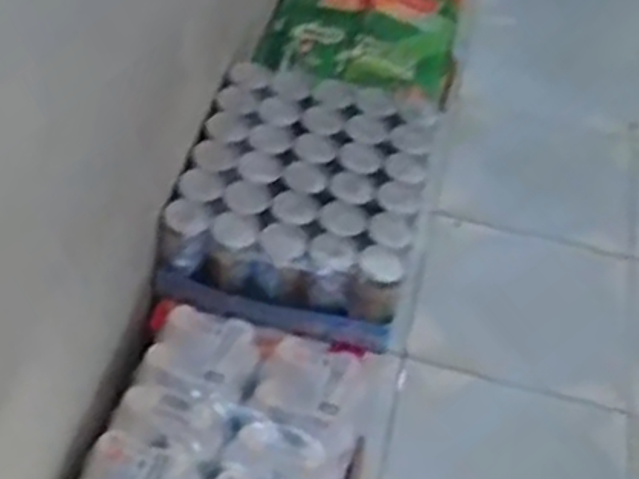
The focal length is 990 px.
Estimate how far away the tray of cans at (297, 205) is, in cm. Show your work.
Opposite edges: (174, 185), (421, 241)
Real size ≈ 29.2 cm
Apparent size = sqrt((421 - 174)^2 + (241 - 185)^2) = 253 px
Depth = focal length * real size / apparent size = 990 * 29.2 / 253 = 114.3 cm
